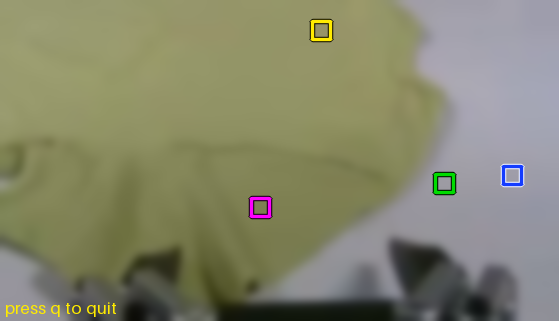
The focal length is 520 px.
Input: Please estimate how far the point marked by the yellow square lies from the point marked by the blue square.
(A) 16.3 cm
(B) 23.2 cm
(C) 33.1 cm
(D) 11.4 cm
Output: (B) 23.2 cm
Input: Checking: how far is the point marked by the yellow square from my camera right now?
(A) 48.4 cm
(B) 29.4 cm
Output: (A) 48.4 cm
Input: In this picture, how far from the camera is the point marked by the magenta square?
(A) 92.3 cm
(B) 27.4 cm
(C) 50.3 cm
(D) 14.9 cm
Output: (B) 27.4 cm
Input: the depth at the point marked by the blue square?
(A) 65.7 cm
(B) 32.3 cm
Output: (B) 32.3 cm
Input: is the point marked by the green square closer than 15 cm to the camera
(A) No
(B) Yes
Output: (A) No
